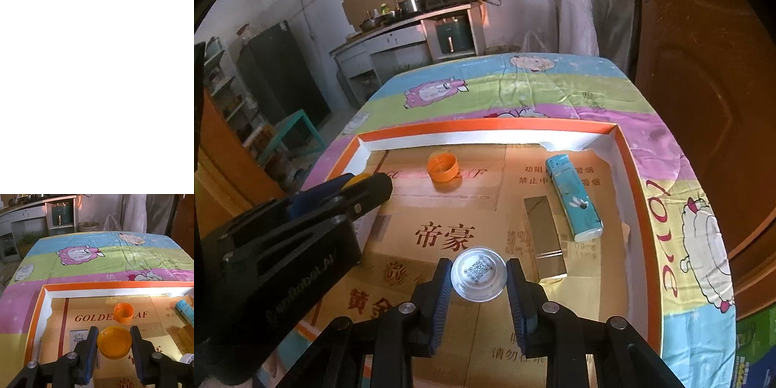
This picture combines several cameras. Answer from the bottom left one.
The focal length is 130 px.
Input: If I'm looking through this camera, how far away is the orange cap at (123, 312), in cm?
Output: 20.3 centimetres
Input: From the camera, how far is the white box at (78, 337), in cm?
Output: 15.8 centimetres
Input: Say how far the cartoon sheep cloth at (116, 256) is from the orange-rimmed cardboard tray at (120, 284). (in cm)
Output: 14.2 centimetres
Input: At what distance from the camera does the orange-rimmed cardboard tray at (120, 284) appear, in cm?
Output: 21.6 centimetres
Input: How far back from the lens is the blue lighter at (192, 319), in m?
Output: 0.192 metres
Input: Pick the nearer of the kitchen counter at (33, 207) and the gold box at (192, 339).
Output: the gold box
